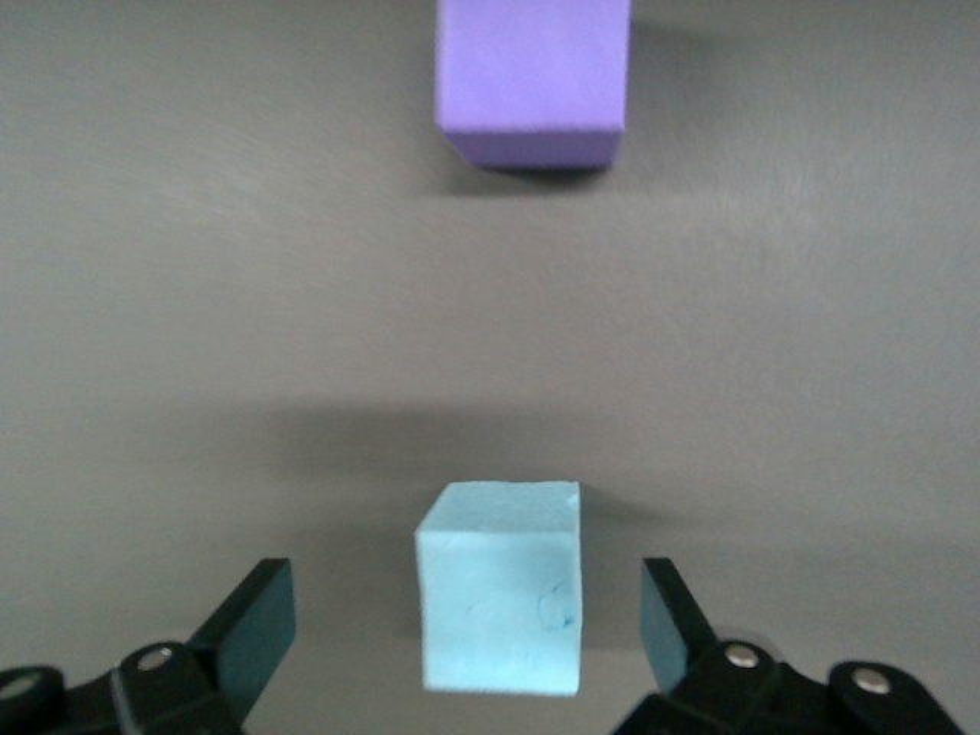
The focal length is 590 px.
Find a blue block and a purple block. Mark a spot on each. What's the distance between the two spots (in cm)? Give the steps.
Blue block: pixel (503, 585), depth ≈ 19.5 cm
Purple block: pixel (535, 81), depth ≈ 18.9 cm
Offset across the image ≈ 16.4 cm
Depth offset = 19.5 − 18.9 = 0.6 cm
Total distance = √(offset across the image² + depth offset²) = √(16.4² + 0.6²) = 16.4 cm
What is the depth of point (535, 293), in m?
0.255
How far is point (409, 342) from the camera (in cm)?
26.4
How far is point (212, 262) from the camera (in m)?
0.271
